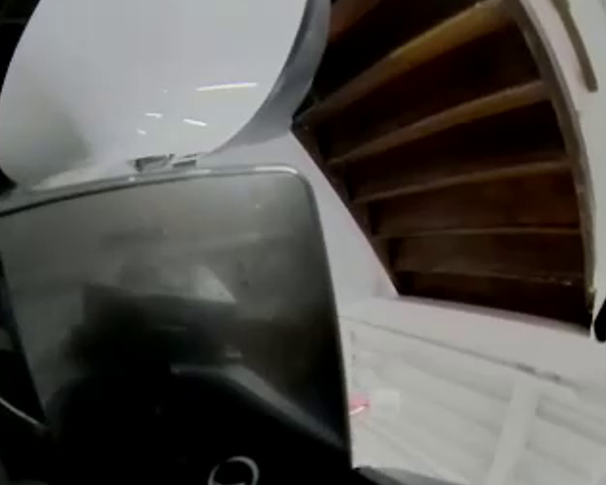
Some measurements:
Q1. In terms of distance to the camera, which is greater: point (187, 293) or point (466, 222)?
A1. point (466, 222)

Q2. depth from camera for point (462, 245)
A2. 159 cm

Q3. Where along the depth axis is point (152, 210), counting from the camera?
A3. 7 cm

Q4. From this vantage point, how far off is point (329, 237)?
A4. 183 cm

